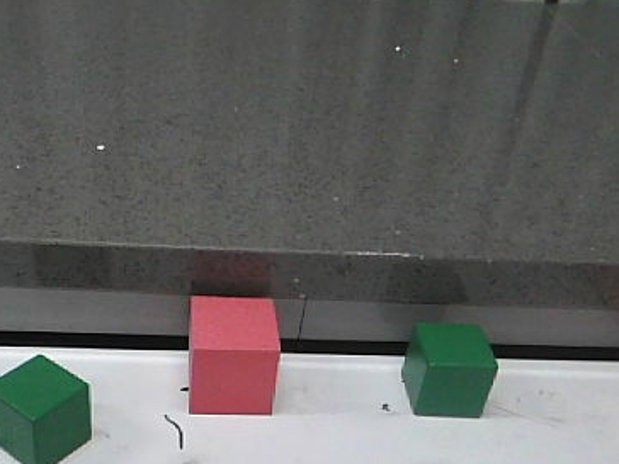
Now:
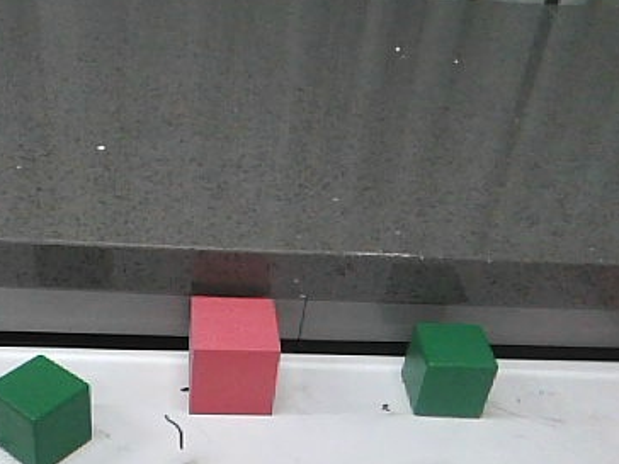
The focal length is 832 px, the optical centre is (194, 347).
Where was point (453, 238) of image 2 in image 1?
[453, 238]
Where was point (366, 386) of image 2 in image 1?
[366, 386]
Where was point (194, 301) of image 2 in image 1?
[194, 301]
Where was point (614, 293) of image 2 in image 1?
[614, 292]
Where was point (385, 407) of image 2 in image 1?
[385, 406]
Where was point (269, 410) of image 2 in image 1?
[269, 410]
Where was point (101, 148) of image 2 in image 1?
[100, 148]
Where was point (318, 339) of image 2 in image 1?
[318, 338]
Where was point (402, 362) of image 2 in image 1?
[402, 362]
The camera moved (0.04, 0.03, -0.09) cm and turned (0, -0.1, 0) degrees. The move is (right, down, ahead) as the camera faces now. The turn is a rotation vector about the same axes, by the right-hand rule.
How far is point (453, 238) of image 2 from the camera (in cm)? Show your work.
In image 1: (453, 238)
Lens distortion: small
Without the rotation = (453, 238) rotated by (0, 0.1, 0) degrees = (455, 238)
Disparity in x = 455 - 453 = 2 px, too small to triangulate
Depth ≈ 61.1 cm
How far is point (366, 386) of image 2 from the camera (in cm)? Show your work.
In image 1: (366, 386)
Lens distortion: small
Without the rotation = (366, 386) rotated by (0, 0.1, 0) degrees = (368, 386)
Disparity in x = 368 - 366 = 2 px, too small to triangulate
Depth ≈ 62.1 cm
